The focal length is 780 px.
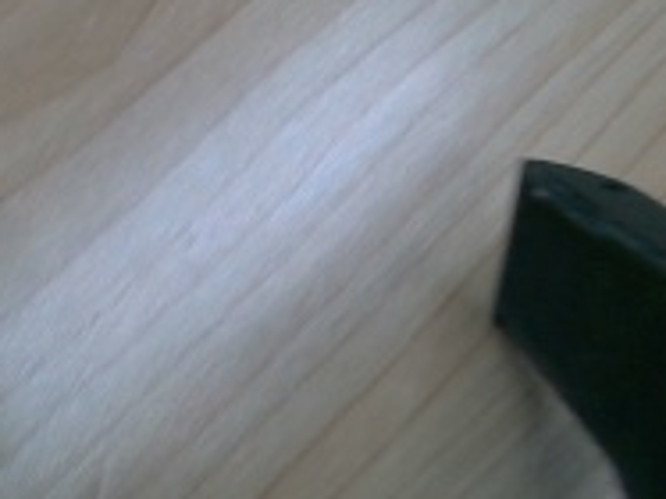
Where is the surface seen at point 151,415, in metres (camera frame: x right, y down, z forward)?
(-0.024, 0.022, 0.100)

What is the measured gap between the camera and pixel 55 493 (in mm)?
94

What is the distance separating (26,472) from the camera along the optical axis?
93 mm

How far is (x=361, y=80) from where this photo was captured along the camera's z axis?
0.125 metres

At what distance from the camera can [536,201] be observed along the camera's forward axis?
9.3 centimetres

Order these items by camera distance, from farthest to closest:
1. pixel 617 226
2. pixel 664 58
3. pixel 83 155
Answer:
pixel 664 58, pixel 83 155, pixel 617 226

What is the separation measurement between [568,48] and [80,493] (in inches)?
4.06

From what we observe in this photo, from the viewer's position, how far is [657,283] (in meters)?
0.079

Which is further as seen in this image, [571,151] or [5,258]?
[571,151]

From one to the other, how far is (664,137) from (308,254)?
0.061 m

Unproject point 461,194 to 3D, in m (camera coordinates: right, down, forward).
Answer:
(0.018, -0.008, 0.122)

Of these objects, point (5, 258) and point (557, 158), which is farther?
point (557, 158)

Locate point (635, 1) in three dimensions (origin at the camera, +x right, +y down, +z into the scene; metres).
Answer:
(0.050, -0.042, 0.143)

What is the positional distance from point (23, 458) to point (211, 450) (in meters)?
0.024

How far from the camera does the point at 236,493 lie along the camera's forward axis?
0.326 feet

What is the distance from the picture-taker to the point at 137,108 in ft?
0.374

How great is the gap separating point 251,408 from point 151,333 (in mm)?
17

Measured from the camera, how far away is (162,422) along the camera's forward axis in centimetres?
10.0

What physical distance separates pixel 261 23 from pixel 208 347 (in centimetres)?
5.4

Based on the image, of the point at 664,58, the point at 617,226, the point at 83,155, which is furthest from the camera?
the point at 664,58

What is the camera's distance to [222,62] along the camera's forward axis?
0.120 m

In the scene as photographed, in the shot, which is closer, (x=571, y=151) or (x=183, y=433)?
(x=183, y=433)
